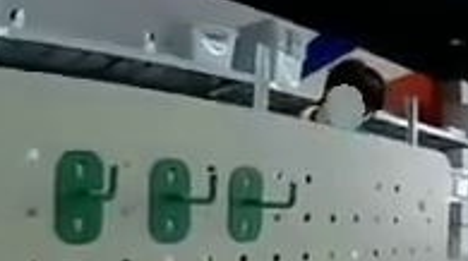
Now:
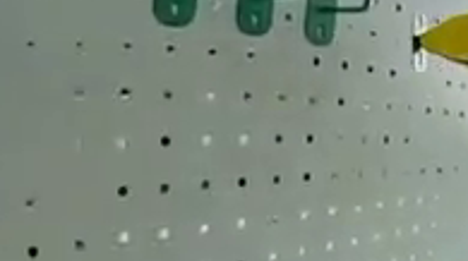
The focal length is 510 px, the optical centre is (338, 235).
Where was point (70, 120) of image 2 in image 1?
out of view
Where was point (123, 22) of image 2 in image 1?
[25, 245]
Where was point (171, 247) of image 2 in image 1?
out of view
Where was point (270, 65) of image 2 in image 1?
out of view
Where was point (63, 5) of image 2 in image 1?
out of view
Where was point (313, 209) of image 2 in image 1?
out of view
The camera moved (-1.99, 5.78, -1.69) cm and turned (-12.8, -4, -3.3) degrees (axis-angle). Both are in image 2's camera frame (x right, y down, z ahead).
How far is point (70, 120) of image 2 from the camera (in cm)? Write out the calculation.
Match in image 1: out of view, so can't triangulate
Depth by eye ≈ 21.9 cm
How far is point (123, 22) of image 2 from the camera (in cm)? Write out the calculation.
Match in image 1: (25, 245)
Lens distortion: too large to triangulate
Depth by eye ≈ 22.3 cm
